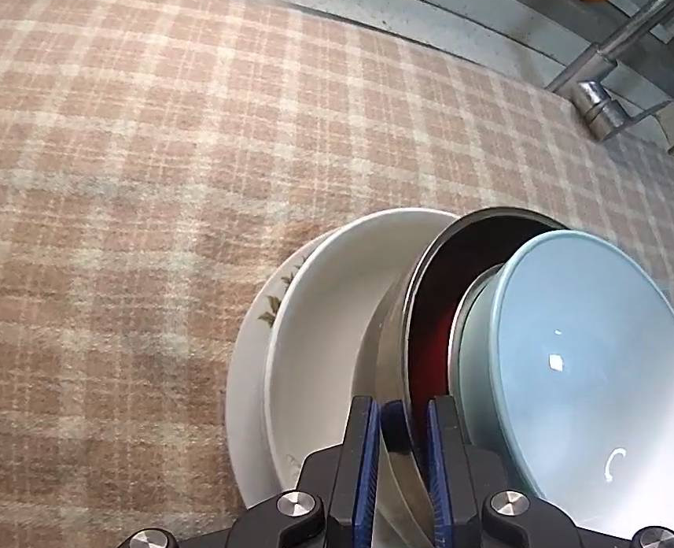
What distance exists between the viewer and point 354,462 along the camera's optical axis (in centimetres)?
9.0

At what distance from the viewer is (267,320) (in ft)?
0.653

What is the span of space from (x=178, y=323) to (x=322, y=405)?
0.256ft

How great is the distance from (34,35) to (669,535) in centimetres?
36.5

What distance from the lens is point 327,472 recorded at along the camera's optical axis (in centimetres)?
8.9

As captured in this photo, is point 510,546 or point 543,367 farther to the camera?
point 543,367

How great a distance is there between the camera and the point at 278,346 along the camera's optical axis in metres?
0.159

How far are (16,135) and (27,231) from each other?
5.8 centimetres

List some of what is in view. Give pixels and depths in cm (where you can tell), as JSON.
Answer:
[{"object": "light blue bowl", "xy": [595, 383], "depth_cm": 13.7}, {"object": "faucet", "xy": [662, 5], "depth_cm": 32.3}, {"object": "steel bowl", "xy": [414, 304], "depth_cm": 13.3}, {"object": "checked cloth", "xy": [46, 172], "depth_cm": 21.0}, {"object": "floral plate", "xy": [256, 344]}, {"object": "white bowl", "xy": [329, 335], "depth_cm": 18.5}]

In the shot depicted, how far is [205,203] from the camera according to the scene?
236 millimetres

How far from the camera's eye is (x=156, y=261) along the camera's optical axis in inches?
8.44

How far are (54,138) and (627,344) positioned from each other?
27.9 centimetres

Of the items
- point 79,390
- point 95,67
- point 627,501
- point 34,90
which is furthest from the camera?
point 95,67

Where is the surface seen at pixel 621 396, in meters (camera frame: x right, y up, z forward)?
(0.095, -0.041, 0.139)

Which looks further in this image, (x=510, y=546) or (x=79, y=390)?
(x=79, y=390)

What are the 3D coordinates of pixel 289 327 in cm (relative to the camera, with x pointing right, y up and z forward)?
(-1.7, -1.9, 16.7)

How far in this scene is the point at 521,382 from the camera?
0.124 metres

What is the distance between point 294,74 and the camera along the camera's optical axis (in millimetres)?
302
